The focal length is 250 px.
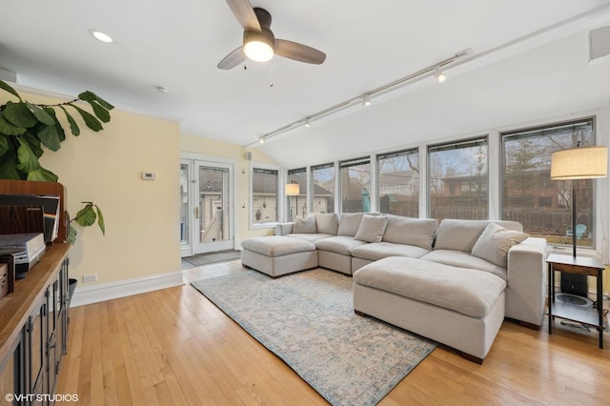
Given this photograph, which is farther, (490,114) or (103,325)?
(490,114)

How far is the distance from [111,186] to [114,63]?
135 cm

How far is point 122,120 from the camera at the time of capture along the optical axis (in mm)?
2990

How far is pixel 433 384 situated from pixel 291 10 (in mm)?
2789

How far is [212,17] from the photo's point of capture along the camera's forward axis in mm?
1934

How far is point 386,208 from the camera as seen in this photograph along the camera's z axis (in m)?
4.80

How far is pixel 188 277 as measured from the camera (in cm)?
373

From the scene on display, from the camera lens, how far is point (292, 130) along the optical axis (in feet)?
15.3

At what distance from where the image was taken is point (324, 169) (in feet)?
19.7

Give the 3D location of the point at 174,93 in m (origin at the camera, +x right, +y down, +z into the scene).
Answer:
(-1.72, -1.44, 3.24)

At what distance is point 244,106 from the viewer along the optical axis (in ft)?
12.1

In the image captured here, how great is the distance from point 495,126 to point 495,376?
317 cm

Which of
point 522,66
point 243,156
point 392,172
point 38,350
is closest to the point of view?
point 38,350

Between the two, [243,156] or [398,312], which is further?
[243,156]

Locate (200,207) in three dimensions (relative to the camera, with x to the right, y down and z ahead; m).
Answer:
(-2.24, 0.09, 5.29)

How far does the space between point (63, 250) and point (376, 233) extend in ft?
11.8

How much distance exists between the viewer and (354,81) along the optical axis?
2.92 m

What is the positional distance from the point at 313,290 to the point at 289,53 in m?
2.60

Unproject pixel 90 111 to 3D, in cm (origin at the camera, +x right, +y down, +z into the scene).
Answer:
(-248, -105, 284)

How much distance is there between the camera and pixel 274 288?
3215 millimetres

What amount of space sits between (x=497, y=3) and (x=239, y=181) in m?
5.19

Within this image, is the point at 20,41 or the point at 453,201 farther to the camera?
the point at 453,201

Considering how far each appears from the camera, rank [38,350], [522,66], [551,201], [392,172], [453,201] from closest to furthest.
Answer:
[38,350] → [522,66] → [551,201] → [453,201] → [392,172]
